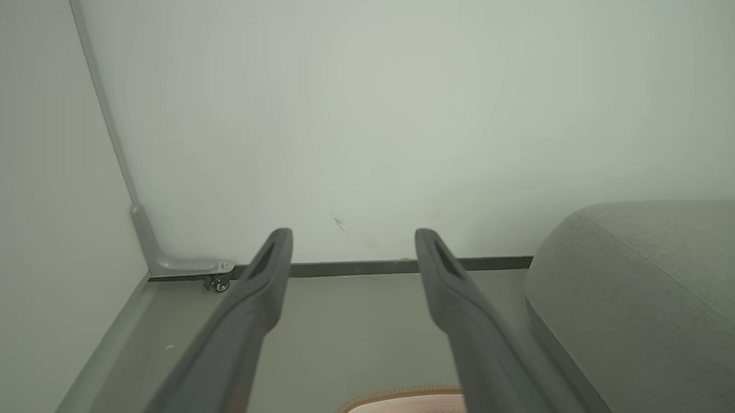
Query: Which of pixel 233,178 and pixel 315,273 is at the greater distance from the camera?
Result: pixel 315,273
Query: Are the camera and pixel 475,252 separated by more than 30 inches?
Result: yes
Query: Is pixel 44,179 or pixel 252,19 the nearer one?
Result: pixel 44,179
